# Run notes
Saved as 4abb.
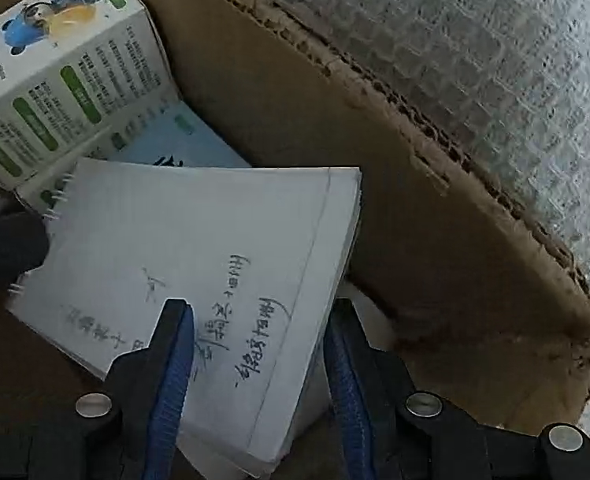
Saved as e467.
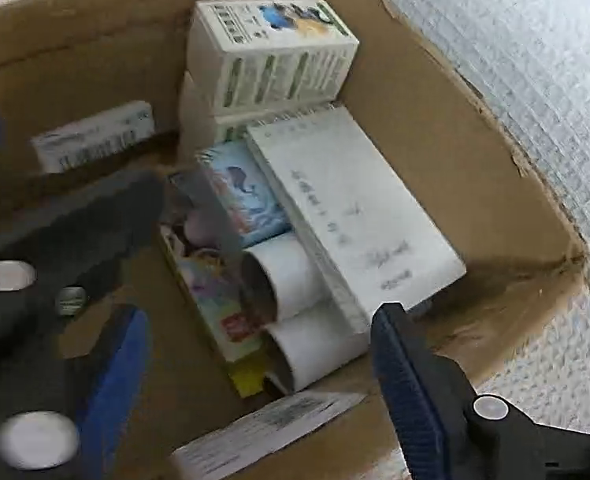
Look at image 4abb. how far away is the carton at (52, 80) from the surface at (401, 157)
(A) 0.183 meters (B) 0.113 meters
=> (B) 0.113 meters
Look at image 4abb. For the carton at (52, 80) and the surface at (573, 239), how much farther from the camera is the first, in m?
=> 0.026 meters
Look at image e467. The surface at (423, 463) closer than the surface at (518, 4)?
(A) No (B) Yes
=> (B) Yes
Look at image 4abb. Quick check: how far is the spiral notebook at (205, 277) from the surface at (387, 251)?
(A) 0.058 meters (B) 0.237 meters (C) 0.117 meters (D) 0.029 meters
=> (A) 0.058 meters
